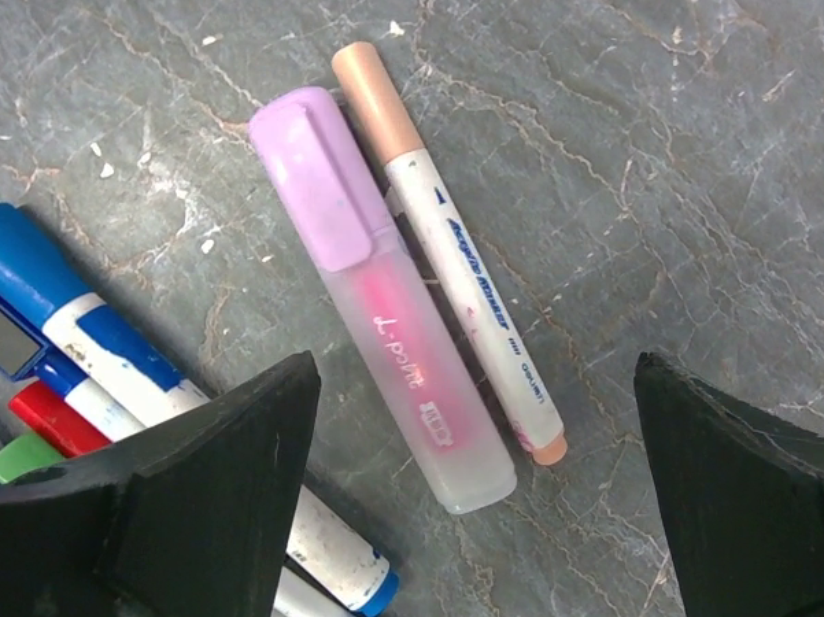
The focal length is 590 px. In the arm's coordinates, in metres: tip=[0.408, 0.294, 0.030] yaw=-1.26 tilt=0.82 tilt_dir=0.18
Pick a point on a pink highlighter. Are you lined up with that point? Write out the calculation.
Pink highlighter: pixel (384, 337)
Spot straight below the gripper: (470, 356)
Gap right in the picture ≈ -0.023 m
Gap up in the picture ≈ 0.007 m
Picture right, in the arm's axes = (cos(yaw), sin(yaw)) = (cos(-1.26), sin(-1.26)) = (0.306, -0.952)
Picture up, in the arm's axes = (-sin(yaw), cos(yaw)) = (0.952, 0.306)
Move = gap right · picture right + gap up · picture up = -0.023 · (0.306, -0.952) + 0.007 · (0.952, 0.306) = (0.000, 0.024) m
Goal = tip + move = (0.408, 0.294) + (0.000, 0.024) = (0.408, 0.318) m
Distance to move = √(0.000² + 0.024²) = 0.024 m
Lined up (within 0.02 m)? 0.024 ≥ 0.02, so no
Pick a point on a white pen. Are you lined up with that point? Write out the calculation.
White pen: pixel (473, 296)
Spot straight below the gripper: (470, 356)
Gap right in the picture ≈ 0.000 m
Gap up in the picture ≈ 0.017 m
Picture right, in the arm's axes = (cos(yaw), sin(yaw)) = (cos(-1.26), sin(-1.26)) = (0.306, -0.952)
Picture up, in the arm's axes = (-sin(yaw), cos(yaw)) = (0.952, 0.306)
Move = gap right · picture right + gap up · picture up = 0.000 · (0.306, -0.952) + 0.017 · (0.952, 0.306) = (0.016, 0.005) m
Goal = tip + move = (0.408, 0.294) + (0.016, 0.005) = (0.424, 0.299) m
Distance to move = √(0.016² + 0.005²) = 0.017 m
Lined up (within 0.02 m)? 0.017 < 0.02, so yes
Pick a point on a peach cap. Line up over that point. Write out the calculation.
Peach cap: pixel (373, 84)
Spot straight below the gripper: (470, 356)
Gap right in the picture ≈ -0.025 m
Gap up in the picture ≈ 0.071 m
Picture right, in the arm's axes = (cos(yaw), sin(yaw)) = (cos(-1.26), sin(-1.26)) = (0.306, -0.952)
Picture up, in the arm's axes = (-sin(yaw), cos(yaw)) = (0.952, 0.306)
Move = gap right · picture right + gap up · picture up = -0.025 · (0.306, -0.952) + 0.071 · (0.952, 0.306) = (0.060, 0.046) m
Goal = tip + move = (0.408, 0.294) + (0.060, 0.046) = (0.468, 0.340) m
Distance to move = √(0.060² + 0.046²) = 0.076 m
Lined up already (within 0.02 m)? 0.076 ≥ 0.02, so no
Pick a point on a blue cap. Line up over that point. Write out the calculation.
Blue cap: pixel (14, 248)
Spot straight below the gripper: (470, 356)
Gap right in the picture ≈ -0.111 m
Gap up in the picture ≈ 0.029 m
Picture right, in the arm's axes = (cos(yaw), sin(yaw)) = (cos(-1.26), sin(-1.26)) = (0.306, -0.952)
Picture up, in the arm's axes = (-sin(yaw), cos(yaw)) = (0.952, 0.306)
Move = gap right · picture right + gap up · picture up = -0.111 · (0.306, -0.952) + 0.029 · (0.952, 0.306) = (-0.006, 0.115) m
Goal = tip + move = (0.408, 0.294) + (-0.006, 0.115) = (0.402, 0.409) m
Distance to move = √((-0.006)² + 0.115²) = 0.115 m
Lined up already (within 0.02 m)? 0.115 ≥ 0.02, so no
